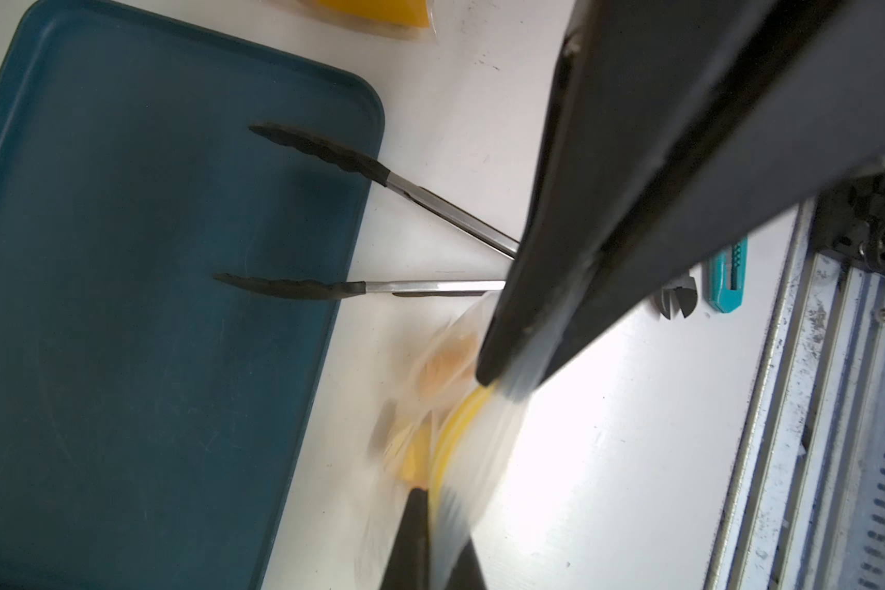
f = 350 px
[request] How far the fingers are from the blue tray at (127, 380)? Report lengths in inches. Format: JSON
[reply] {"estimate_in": 10.0}
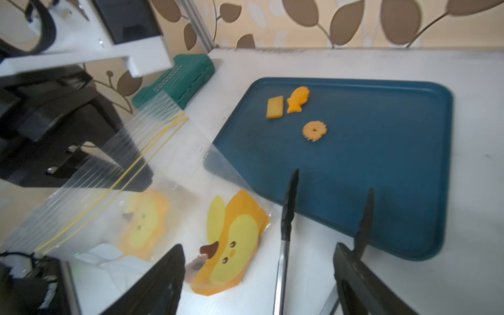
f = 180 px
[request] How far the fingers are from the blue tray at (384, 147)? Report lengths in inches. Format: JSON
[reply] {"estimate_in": 10.4}
